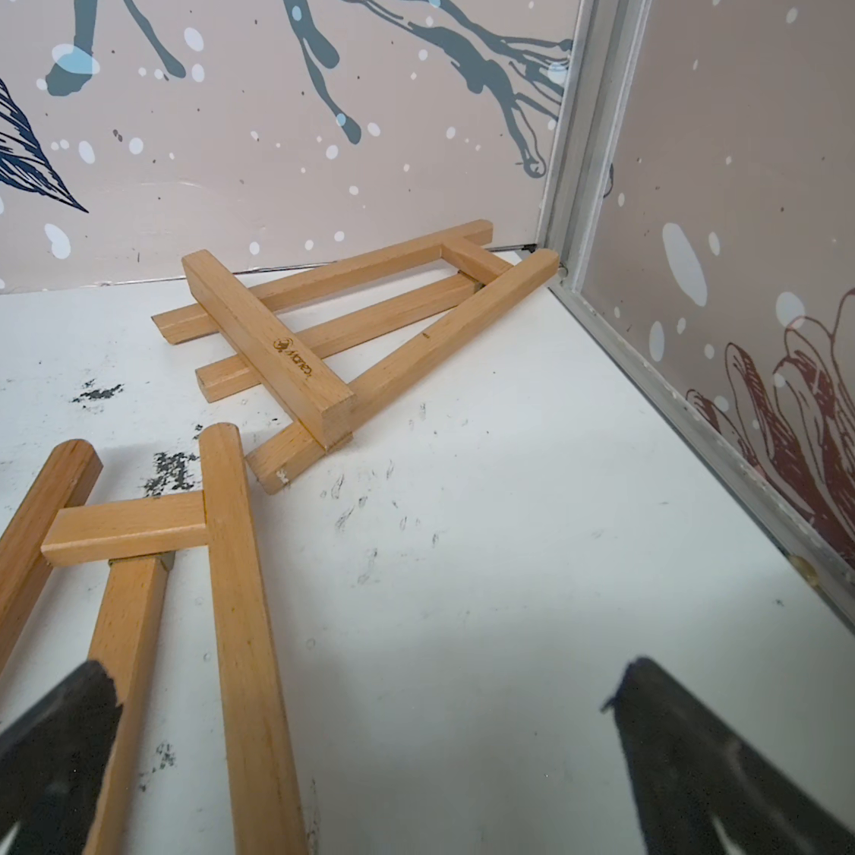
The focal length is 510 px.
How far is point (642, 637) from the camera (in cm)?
20.4
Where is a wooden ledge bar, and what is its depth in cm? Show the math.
Location: (140, 527)
Edges: (43, 540), (204, 519)
Span in pixels = sqrt((204 - 43)^2 + (540 - 519)^2) = 162 px
True span ≈ 6.2 cm
Distance = focal length * true span / span in pixels = 510 * 6.2 / 162 = 19.5 cm
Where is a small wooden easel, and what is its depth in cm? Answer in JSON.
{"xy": [277, 359], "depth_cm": 26.1}
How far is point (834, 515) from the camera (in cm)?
28.1
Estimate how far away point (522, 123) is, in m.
0.452
